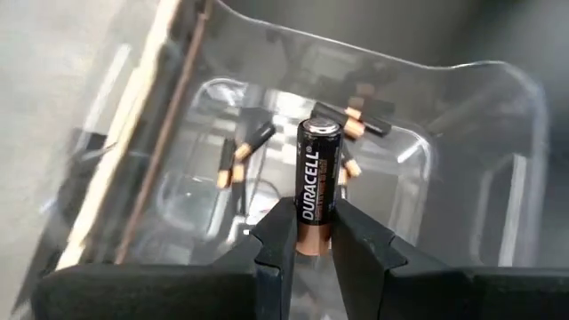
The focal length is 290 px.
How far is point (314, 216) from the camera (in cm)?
9.4
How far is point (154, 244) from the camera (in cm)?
24.6
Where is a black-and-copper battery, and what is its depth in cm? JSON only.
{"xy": [318, 136], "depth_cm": 8.3}
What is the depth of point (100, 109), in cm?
27.0
